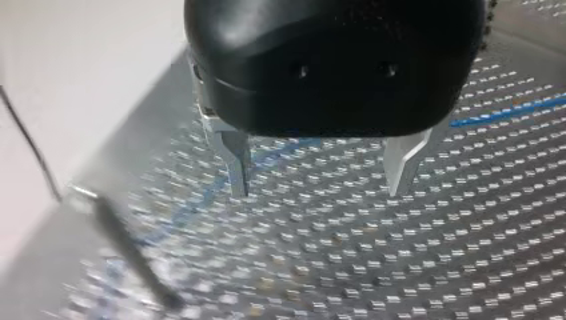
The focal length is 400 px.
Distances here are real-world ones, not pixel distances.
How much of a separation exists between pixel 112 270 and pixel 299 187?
15.8 cm

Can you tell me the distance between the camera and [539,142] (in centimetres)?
40.0

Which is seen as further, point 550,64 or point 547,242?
point 550,64

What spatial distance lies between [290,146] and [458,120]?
17.3 cm

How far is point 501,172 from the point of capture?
377 mm

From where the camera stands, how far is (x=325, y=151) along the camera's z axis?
36.9 cm

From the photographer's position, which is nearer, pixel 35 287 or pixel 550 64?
pixel 35 287

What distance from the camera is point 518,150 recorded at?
1.287ft

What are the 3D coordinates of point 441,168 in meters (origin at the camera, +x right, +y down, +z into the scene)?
(0.141, -0.004, 0.372)

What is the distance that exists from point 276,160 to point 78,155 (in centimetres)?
16.7

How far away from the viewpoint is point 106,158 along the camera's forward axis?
0.344m

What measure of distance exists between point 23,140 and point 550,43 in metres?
0.568

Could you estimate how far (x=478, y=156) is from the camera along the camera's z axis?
38.3 cm

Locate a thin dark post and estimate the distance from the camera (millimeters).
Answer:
(130,256), 305 millimeters

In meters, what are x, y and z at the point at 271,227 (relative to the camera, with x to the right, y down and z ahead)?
(-0.013, 0.044, 0.327)

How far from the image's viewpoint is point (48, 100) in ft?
1.206

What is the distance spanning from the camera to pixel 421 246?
0.332 meters

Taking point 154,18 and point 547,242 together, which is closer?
point 547,242
